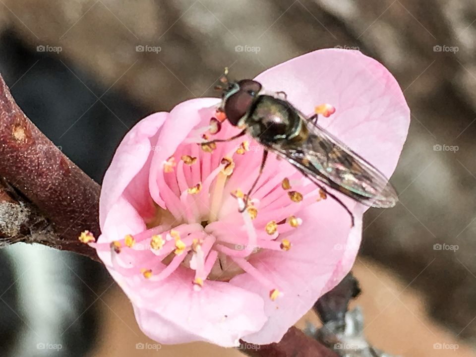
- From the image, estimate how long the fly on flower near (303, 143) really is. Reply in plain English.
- That's around 0.4 in.
